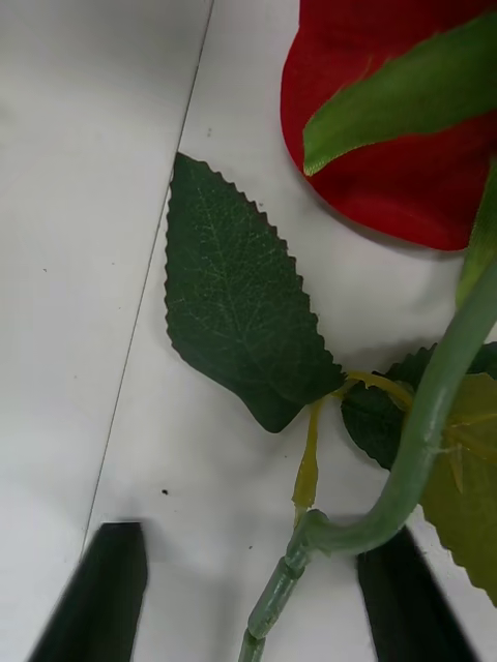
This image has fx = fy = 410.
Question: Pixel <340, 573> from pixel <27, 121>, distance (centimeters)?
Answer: 12.3 centimetres

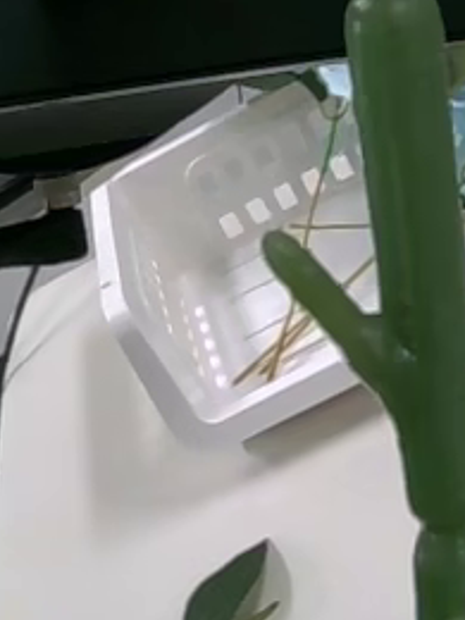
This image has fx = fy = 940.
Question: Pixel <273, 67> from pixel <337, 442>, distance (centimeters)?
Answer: 45.5 centimetres

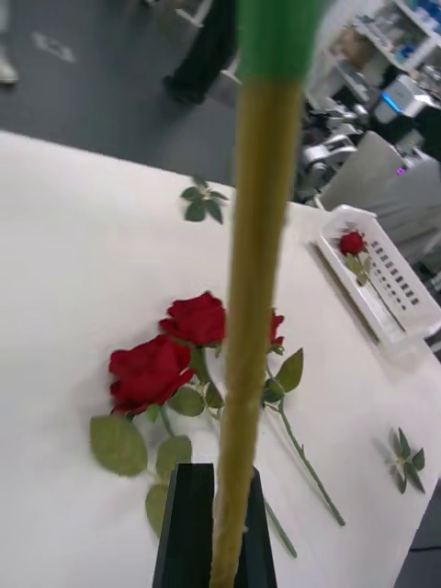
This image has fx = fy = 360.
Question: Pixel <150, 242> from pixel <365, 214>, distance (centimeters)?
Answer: 70.7 centimetres

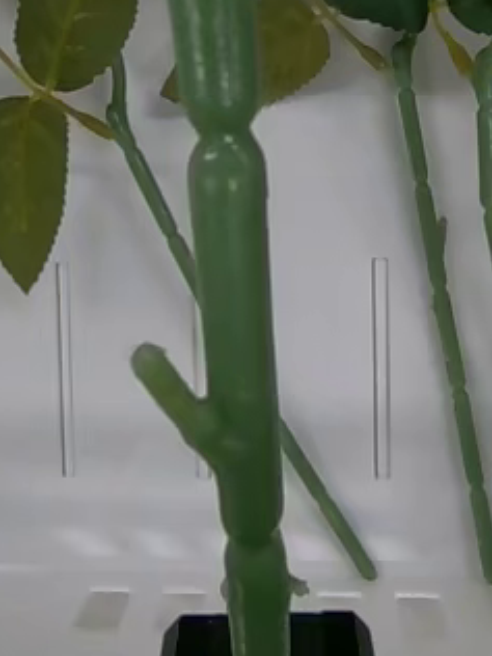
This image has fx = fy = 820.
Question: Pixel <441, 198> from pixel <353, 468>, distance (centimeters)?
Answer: 9.3 centimetres

